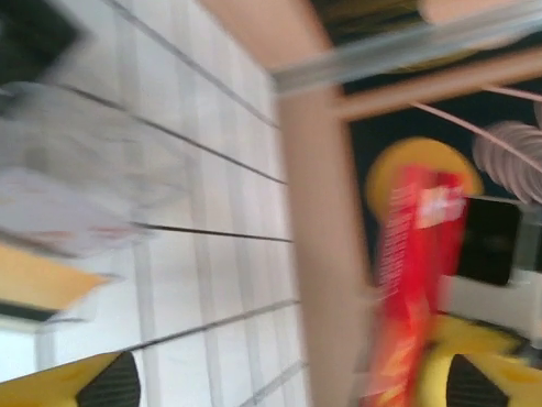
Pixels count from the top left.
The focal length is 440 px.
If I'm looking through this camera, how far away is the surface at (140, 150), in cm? Somewhere near 39.7 cm.
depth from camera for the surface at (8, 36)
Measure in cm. Maybe 17.3 cm.
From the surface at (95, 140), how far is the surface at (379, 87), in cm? It comes to 58.3 cm.
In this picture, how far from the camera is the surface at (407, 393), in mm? Roughly 129 mm.
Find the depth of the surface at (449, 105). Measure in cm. It's about 74.6 cm away.
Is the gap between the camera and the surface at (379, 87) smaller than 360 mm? No
